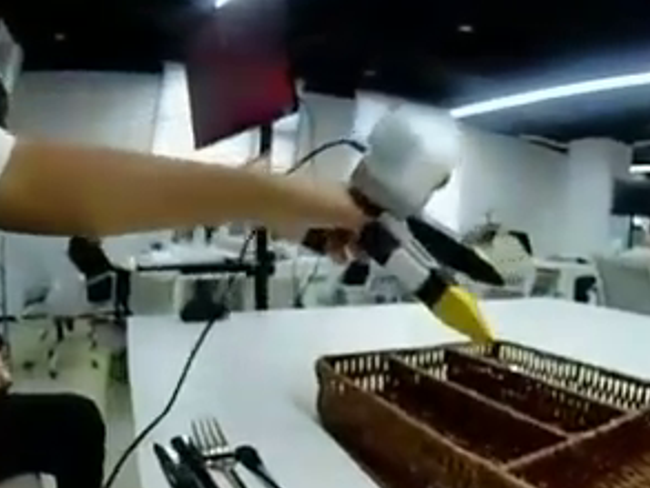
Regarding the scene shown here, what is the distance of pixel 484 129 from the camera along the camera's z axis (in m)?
5.317

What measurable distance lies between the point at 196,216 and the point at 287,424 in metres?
0.211

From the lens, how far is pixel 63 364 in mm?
2868

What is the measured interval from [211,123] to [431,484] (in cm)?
121.3

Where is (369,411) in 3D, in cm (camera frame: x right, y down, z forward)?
(3.2, 12.9, 34.5)

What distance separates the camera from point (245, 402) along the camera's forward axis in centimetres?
48.5

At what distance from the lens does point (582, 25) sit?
2.979 meters

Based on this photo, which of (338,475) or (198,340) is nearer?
(338,475)

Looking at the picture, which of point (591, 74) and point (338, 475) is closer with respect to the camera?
point (338, 475)

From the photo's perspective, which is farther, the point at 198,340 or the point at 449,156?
the point at 198,340

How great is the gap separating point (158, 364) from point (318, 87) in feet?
14.665

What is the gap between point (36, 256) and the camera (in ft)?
10.745

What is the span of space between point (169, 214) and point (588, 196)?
5.768m

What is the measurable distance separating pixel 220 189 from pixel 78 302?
347.9cm

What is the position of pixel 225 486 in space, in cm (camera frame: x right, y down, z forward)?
(-8.0, 17.0, 30.3)

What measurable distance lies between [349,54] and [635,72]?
264.6cm

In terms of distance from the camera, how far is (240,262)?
1133mm

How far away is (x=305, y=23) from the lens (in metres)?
3.759

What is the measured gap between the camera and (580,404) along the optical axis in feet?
1.118

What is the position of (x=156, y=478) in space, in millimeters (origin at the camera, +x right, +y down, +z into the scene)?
(-137, 168, 309)

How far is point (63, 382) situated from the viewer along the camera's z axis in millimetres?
2571

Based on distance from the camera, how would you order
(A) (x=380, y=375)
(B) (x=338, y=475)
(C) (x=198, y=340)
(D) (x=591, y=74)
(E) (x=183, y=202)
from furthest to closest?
(D) (x=591, y=74)
(C) (x=198, y=340)
(A) (x=380, y=375)
(E) (x=183, y=202)
(B) (x=338, y=475)

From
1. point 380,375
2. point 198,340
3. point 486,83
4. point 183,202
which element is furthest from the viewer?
point 486,83
